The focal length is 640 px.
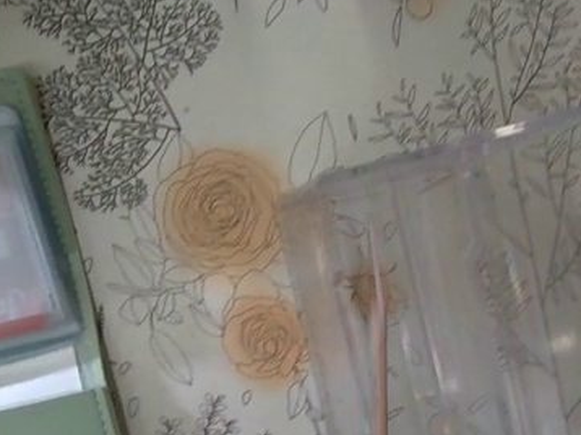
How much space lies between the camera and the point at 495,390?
0.193 m

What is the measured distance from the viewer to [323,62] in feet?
0.667

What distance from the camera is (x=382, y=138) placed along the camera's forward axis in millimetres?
200

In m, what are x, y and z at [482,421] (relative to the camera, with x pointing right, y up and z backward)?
(0.062, -0.065, -0.193)

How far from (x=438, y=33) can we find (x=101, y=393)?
15.5 centimetres

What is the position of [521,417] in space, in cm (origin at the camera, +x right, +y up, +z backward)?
(7.4, -6.4, -19.2)

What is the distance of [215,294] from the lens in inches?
8.11

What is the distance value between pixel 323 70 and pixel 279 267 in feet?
0.206

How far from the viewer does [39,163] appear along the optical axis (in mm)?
209

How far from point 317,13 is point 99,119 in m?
0.076

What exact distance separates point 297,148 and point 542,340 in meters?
0.099

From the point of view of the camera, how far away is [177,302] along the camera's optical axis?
0.681ft

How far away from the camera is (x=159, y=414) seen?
0.681ft

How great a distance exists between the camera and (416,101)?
199 millimetres

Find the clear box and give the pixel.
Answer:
(503, 335)
